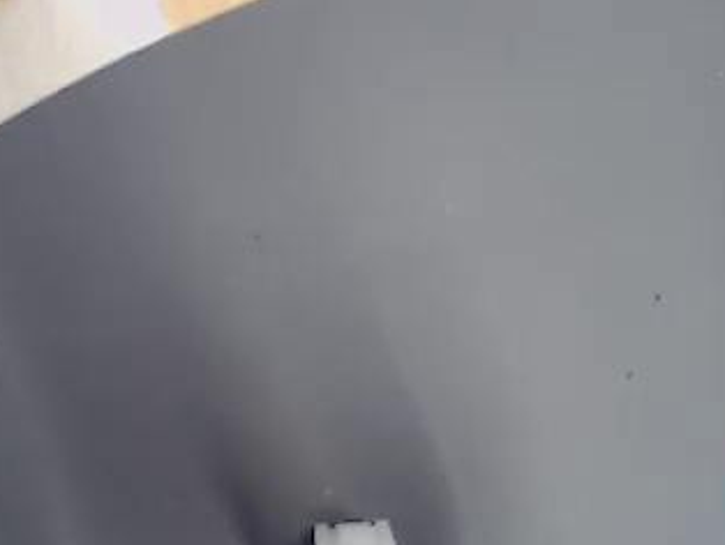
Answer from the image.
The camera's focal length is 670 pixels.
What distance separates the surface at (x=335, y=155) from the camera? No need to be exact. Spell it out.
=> ten centimetres
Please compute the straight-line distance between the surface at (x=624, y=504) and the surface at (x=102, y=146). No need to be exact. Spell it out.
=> eleven centimetres
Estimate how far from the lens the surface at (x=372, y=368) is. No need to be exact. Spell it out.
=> ten centimetres
